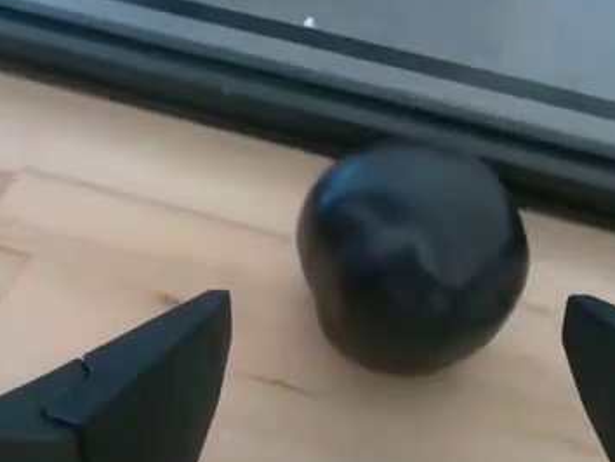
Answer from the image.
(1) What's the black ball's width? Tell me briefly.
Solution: 0.053 m or so.
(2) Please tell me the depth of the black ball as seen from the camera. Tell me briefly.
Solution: About 0.122 m from the camera.
